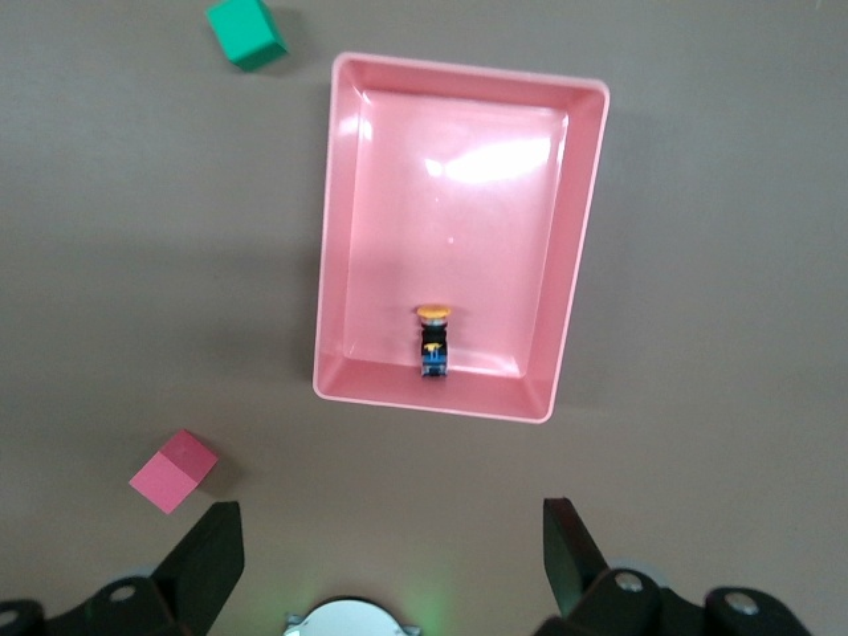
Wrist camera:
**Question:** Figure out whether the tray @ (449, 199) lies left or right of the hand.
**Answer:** Right.

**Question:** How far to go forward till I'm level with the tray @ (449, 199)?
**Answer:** 414 millimeters.

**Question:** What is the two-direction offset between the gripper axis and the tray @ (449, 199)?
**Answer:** 40 millimeters right, 144 millimeters up.

